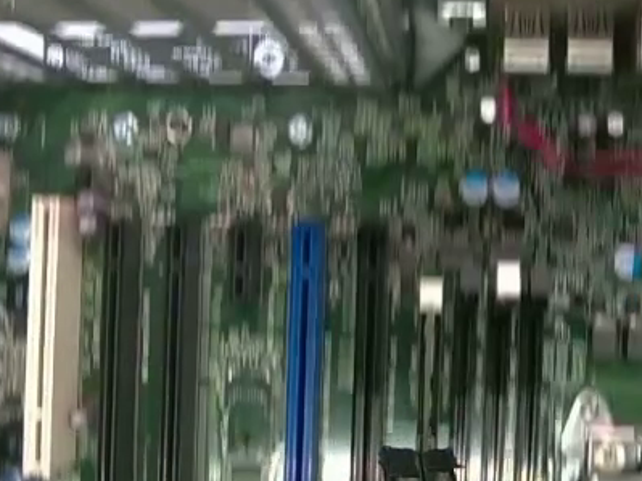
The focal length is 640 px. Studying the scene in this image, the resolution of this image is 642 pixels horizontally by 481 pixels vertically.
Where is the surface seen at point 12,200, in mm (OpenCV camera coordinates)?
(-103, -14, 223)

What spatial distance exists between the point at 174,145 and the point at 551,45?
4.80 inches

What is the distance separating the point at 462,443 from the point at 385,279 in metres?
0.056

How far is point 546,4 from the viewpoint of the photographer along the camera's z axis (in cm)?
16.4

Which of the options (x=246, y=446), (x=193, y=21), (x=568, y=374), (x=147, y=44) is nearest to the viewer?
(x=193, y=21)

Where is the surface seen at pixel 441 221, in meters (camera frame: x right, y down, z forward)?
(0.038, -0.006, 0.195)

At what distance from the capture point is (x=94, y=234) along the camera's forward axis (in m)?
0.211

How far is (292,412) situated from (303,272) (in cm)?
4.3

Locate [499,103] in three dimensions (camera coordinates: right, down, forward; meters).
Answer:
(0.055, -0.042, 0.191)

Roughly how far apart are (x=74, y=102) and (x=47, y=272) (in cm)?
5.8

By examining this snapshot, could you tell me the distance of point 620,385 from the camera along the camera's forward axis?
184 mm

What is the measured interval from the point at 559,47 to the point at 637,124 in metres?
0.035

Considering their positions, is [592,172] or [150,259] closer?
[592,172]

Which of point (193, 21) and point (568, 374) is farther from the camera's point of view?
point (568, 374)

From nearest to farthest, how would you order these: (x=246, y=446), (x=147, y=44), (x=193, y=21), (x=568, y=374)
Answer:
(x=193, y=21) < (x=147, y=44) < (x=568, y=374) < (x=246, y=446)

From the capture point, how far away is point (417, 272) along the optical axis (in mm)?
196

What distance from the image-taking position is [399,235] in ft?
0.648

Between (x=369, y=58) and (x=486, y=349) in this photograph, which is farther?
(x=486, y=349)

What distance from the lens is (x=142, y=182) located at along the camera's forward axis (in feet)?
0.704

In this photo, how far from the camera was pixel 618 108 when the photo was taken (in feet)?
0.602

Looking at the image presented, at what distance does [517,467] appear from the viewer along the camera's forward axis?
189 millimetres

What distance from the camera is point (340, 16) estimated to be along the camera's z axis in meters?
0.134

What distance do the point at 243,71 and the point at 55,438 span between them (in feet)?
0.418
